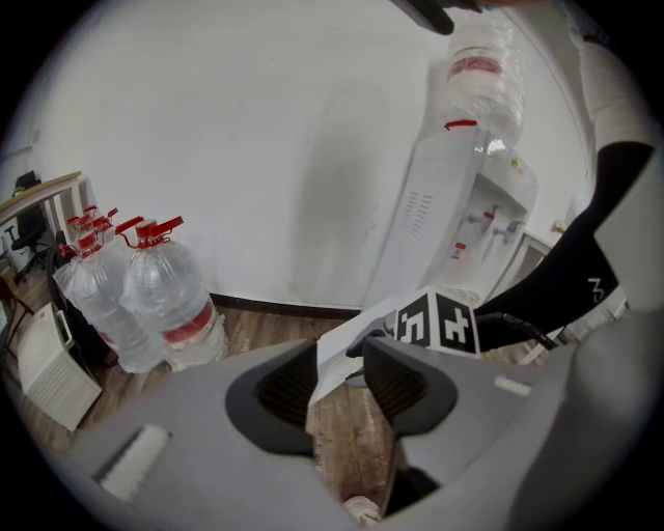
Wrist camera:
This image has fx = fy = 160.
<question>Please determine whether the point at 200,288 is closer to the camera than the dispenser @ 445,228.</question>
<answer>no</answer>
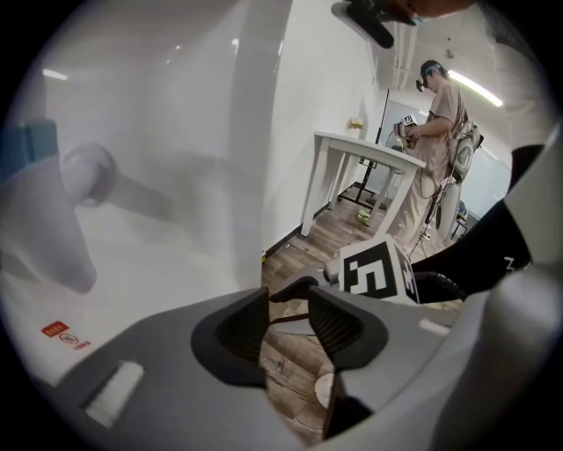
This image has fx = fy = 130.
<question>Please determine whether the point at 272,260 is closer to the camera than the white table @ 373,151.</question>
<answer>no</answer>
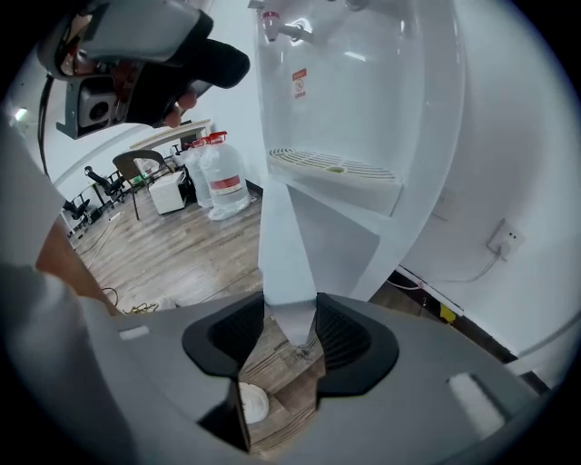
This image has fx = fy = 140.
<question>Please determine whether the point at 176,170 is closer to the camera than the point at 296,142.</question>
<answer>no</answer>
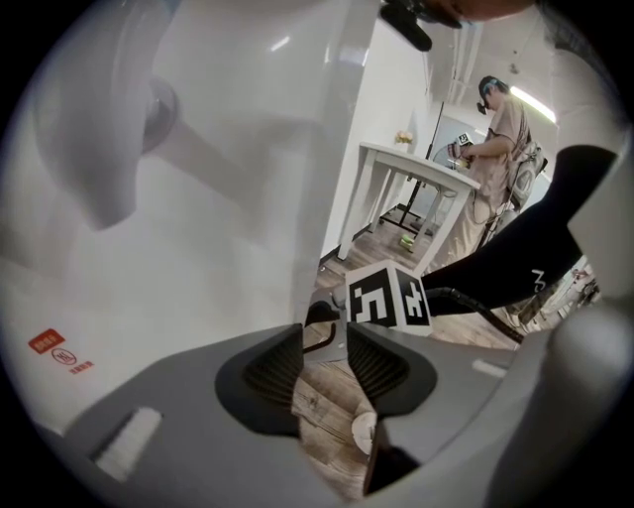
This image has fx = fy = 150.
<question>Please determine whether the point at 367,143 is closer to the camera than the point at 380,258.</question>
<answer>yes</answer>
